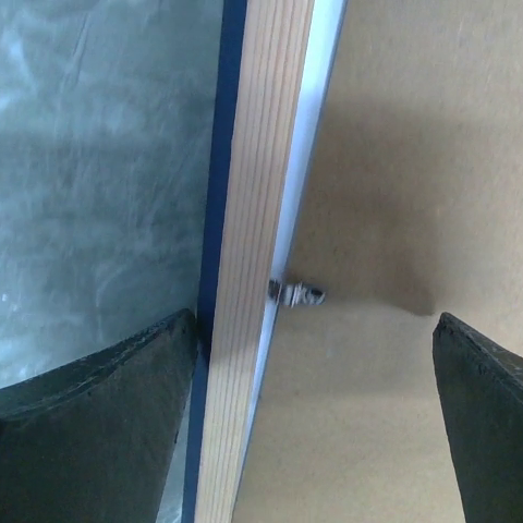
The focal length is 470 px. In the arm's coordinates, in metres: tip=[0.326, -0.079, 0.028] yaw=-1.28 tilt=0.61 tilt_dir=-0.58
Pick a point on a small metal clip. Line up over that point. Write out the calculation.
Small metal clip: pixel (294, 294)
Going straight down, the gripper lands at: (300, 303)
Gap right in the image ≈ -0.001 m
Gap up in the image ≈ 0.002 m
Image right, in the arm's axes = (cos(yaw), sin(yaw)) = (cos(-1.28), sin(-1.28)) = (0.287, -0.958)
Image up, in the arm's axes = (-sin(yaw), cos(yaw)) = (0.958, 0.287)
Move = gap right × image right + gap up × image up = -0.001 × (0.287, -0.958) + 0.002 × (0.958, 0.287) = (0.002, 0.002) m
Goal = tip + move = (0.326, -0.079) + (0.002, 0.002) = (0.328, -0.077) m
Distance to move = √(0.002² + 0.002²) = 0.003 m
Lined up before moving (within 0.02 m)? 0.003 < 0.02, so yes
